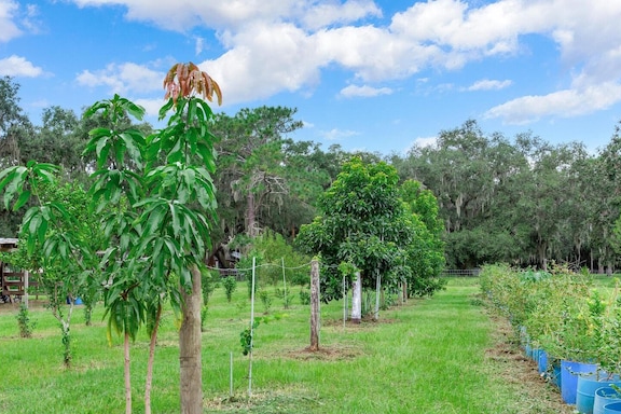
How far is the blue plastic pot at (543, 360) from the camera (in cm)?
668.2
